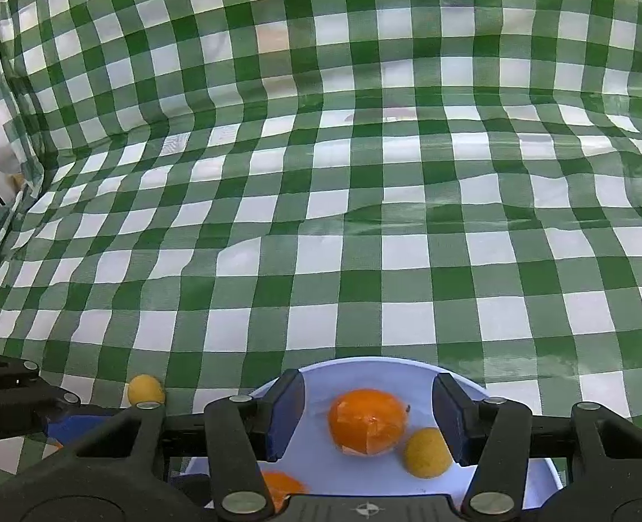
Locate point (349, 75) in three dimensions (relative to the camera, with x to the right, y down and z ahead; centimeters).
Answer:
(2.5, -19.0, 40.1)

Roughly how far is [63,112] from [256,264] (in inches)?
14.26

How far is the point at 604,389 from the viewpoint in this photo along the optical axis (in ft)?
0.664

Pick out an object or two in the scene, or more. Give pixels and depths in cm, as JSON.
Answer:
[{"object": "cloth", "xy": [429, 186], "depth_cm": 32.5}, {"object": "plate", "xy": [317, 378], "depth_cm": 22.3}, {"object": "yellow fruit", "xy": [427, 452], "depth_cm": 18.9}]

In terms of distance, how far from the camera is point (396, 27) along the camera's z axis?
35.9 centimetres

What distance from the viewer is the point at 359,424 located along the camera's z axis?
194mm

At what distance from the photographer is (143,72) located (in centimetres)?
40.9

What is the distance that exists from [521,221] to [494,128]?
11.3 centimetres

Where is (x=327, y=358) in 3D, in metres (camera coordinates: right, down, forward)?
(0.004, 0.059, 0.250)

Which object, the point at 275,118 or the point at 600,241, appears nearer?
the point at 600,241

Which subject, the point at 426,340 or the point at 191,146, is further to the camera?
the point at 191,146

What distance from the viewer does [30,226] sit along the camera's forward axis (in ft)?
1.345

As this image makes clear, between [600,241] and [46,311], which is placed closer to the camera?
[600,241]

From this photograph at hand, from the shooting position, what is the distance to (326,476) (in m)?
0.205

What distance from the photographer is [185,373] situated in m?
0.267

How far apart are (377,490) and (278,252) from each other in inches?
7.08

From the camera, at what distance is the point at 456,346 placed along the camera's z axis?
0.238 m

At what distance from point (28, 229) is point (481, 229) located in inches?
18.83
